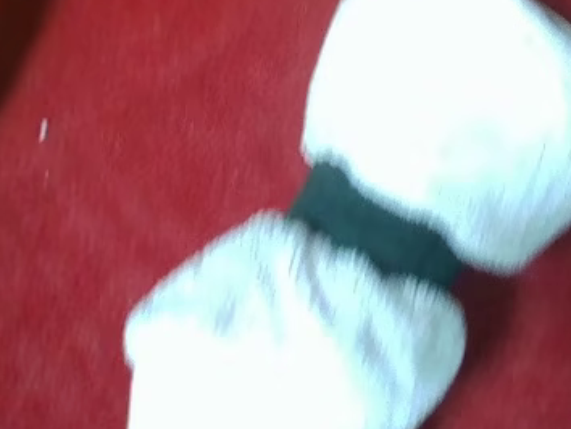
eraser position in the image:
No eraser visible.
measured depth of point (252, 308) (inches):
10.3
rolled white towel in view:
Yes.
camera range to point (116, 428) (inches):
14.0
